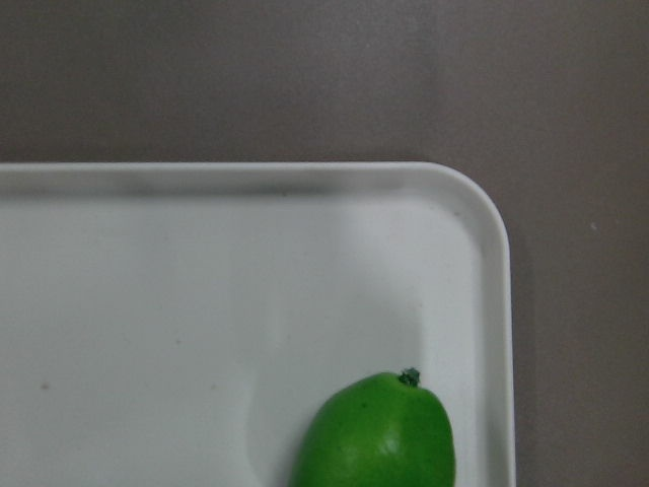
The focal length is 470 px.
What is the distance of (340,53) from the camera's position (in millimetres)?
186

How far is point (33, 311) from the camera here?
17.1cm

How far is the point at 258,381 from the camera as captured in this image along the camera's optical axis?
179 mm

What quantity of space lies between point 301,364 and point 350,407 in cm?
3.2

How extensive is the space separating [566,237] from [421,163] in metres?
0.07

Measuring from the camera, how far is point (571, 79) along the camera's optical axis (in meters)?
0.20

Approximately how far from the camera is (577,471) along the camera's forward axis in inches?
7.69

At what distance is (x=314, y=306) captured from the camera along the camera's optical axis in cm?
18.2

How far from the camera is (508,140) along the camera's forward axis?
19.4 centimetres

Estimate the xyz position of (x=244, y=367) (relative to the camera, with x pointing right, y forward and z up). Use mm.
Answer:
(-31, 179, -48)

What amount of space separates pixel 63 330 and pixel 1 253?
0.04 metres

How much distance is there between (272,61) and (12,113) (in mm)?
98

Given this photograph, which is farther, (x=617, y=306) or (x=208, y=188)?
(x=617, y=306)

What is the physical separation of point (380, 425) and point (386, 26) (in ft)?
0.49

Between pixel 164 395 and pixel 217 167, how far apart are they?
0.09 metres

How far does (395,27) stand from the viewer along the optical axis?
0.19 m

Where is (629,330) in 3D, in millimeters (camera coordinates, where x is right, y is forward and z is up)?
(129, 199, -38)

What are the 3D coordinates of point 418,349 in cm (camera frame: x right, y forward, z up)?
(3.7, 18.6, -4.3)

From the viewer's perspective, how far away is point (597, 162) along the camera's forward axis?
0.650 ft
